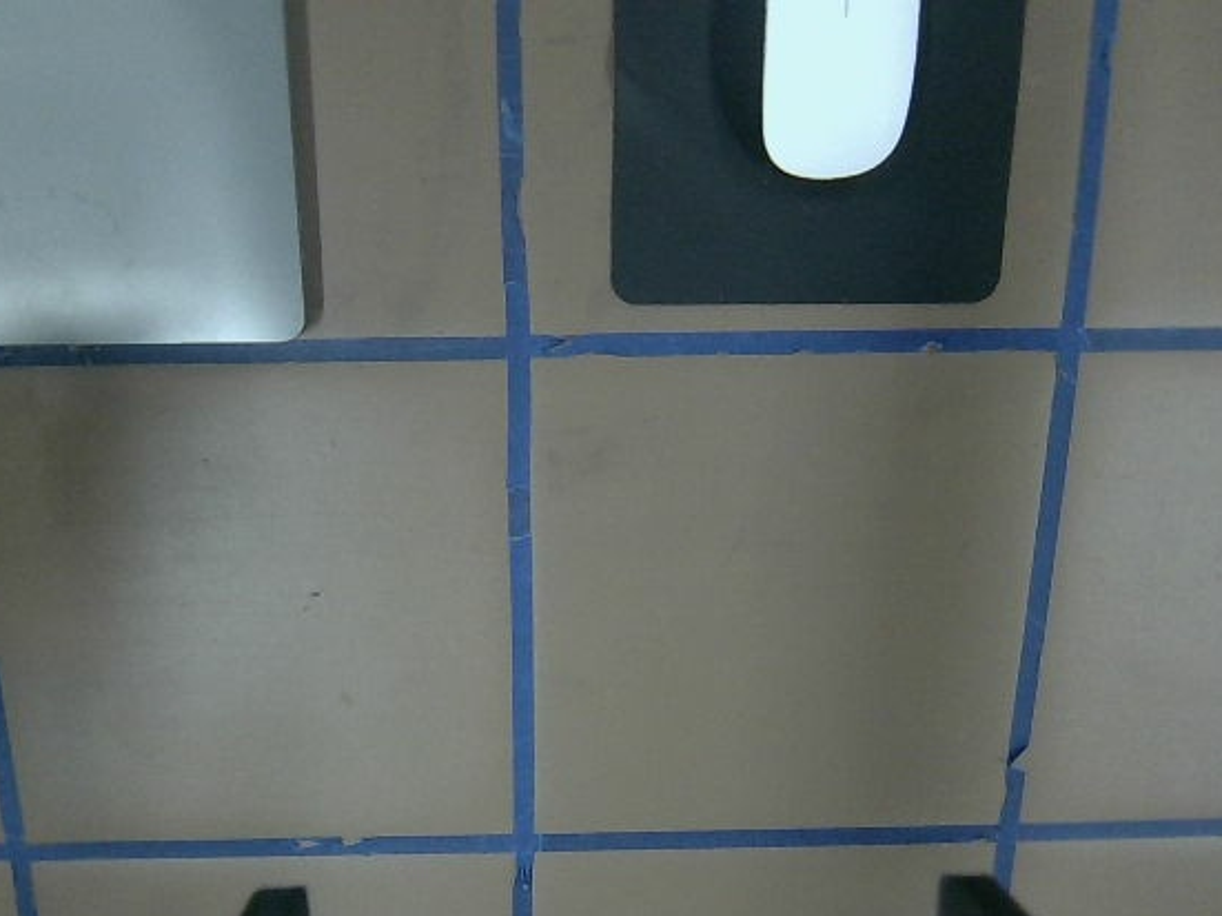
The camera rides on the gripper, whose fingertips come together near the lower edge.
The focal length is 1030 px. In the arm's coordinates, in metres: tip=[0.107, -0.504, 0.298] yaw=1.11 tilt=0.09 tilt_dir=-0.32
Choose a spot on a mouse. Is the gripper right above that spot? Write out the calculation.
Mouse: pixel (834, 60)
Where the gripper would land: (558, 522)
Gap right in the picture: about 0.109 m
Gap up in the picture: about 0.183 m
Picture right, in the arm's axes = (cos(yaw), sin(yaw)) = (cos(1.11), sin(1.11)) = (0.445, 0.896)
Picture up, in the arm's axes = (-sin(yaw), cos(yaw)) = (-0.896, 0.445)
Move = gap right * picture right + gap up * picture up = 0.109 * (0.445, 0.896) + 0.183 * (-0.896, 0.445) = (-0.115, 0.179) m
Target = tip + move = (0.107, -0.504) + (-0.115, 0.179) = (-0.008, -0.325) m
Length of the move = sqrt((-0.115)^2 + 0.179^2) = 0.213 m
Lined up (within 0.02 m)? 0.213 >= 0.02, so no
